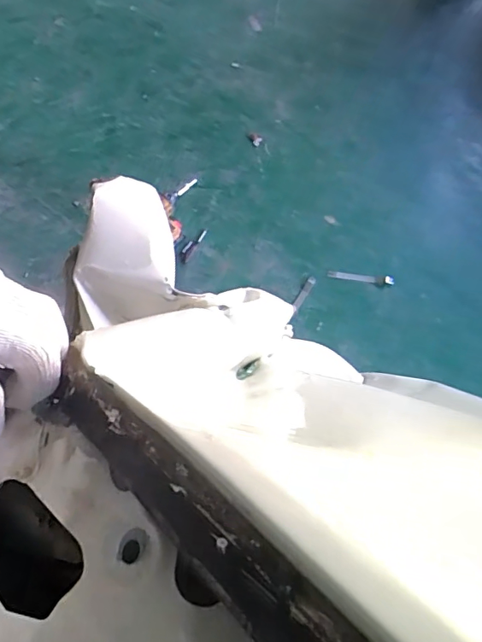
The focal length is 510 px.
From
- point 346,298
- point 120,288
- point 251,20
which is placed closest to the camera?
point 120,288

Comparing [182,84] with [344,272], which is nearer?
[344,272]

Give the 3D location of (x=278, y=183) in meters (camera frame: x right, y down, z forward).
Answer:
(0.138, -0.514, 1.914)

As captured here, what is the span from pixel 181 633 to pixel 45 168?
6.471 ft

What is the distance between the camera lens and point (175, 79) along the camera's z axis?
2.082m

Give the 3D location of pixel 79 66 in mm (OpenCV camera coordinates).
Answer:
(-661, -1042, 2098)

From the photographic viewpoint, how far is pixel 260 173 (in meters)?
1.943

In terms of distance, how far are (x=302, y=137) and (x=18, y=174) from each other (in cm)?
108.3

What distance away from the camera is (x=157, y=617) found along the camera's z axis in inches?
8.37

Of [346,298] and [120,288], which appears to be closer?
[120,288]

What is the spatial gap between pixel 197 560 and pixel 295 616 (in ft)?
0.129

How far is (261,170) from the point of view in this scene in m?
1.944

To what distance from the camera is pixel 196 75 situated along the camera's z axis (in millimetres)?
2090

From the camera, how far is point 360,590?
15.4 centimetres

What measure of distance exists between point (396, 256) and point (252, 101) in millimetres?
886

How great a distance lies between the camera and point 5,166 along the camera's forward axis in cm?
193.7

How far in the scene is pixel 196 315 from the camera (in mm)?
377

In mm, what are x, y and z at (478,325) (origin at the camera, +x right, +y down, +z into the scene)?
(736, 15, 1594)

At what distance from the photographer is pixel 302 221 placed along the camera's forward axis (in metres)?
1.819

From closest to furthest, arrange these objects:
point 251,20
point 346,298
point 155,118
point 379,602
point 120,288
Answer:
point 379,602
point 120,288
point 346,298
point 155,118
point 251,20

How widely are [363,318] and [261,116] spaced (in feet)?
3.096

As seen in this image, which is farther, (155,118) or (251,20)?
(251,20)

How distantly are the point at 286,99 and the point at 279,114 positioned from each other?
7.8 centimetres
